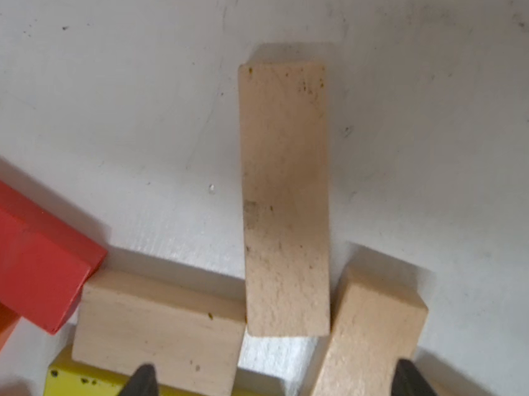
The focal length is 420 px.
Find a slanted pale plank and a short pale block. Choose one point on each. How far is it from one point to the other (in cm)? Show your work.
Slanted pale plank: at (349, 393), depth: about 15.9 cm
Short pale block: at (160, 334), depth: about 15.4 cm
Offset across the image: about 7.4 cm
Depth offset = 15.9 - 15.4 = 0.5 cm
Total distance = sqrt(offset across the image^2 + depth offset^2) = sqrt(7.4^2 + 0.5^2) = 7.4 cm
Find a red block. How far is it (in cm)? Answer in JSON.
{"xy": [7, 244], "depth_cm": 14.7}
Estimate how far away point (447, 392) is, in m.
0.167
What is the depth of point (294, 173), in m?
0.148
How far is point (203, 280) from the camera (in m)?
0.166
